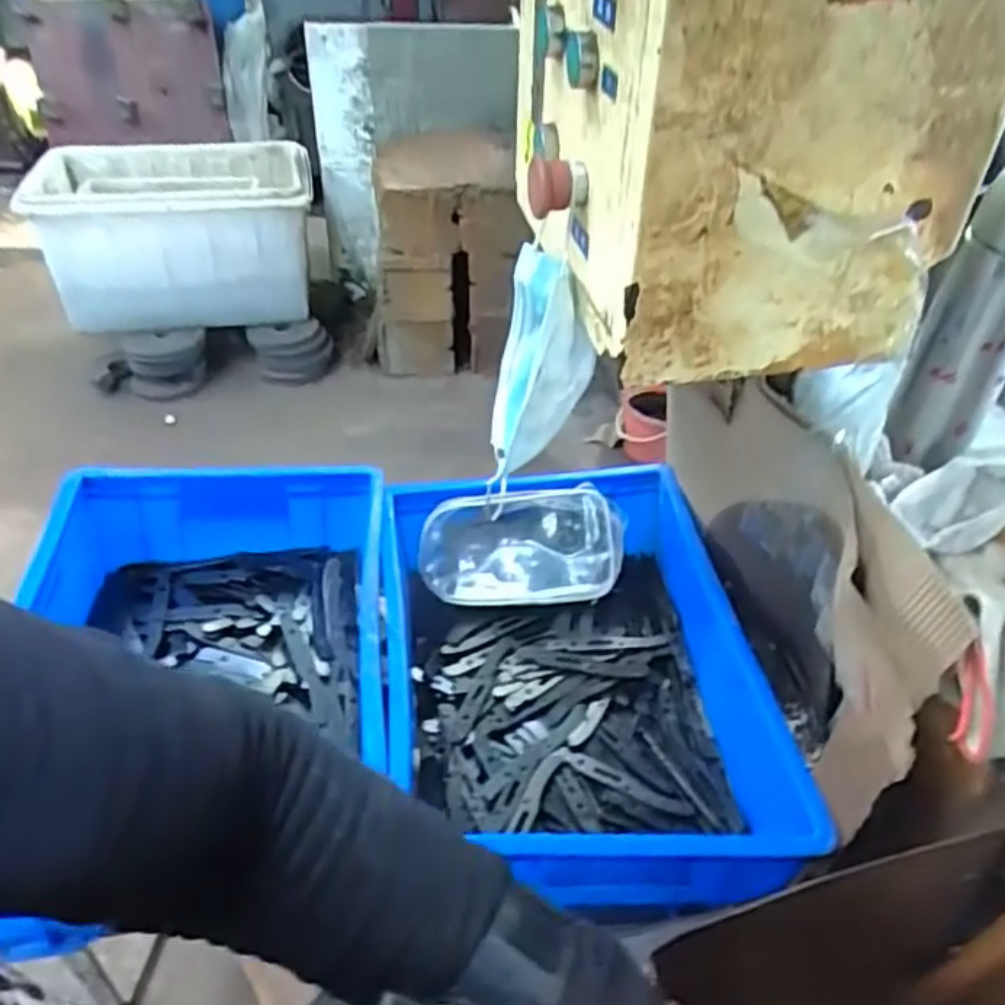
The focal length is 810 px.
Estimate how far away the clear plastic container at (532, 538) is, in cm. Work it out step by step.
Opposite edges: (417, 558), (623, 540)
Physical size ≈ 20.8 cm
Apparent size = sqrt((623 - 417)^2 + (558 - 540)^2) = 207 px
Distance from the camera = focal length * physical size / apparent size = 810 * 20.8 / 207 = 81.4 cm
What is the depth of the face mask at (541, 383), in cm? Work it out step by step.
Opposite edges: (543, 249), (504, 493)
Physical size ≈ 17.9 cm
Apparent size = sqrt((543 - 504)^2 + (493 - 249)^2) = 247 px
Distance from the camera = focal length * physical size / apparent size = 810 * 17.9 / 247 = 58.7 cm
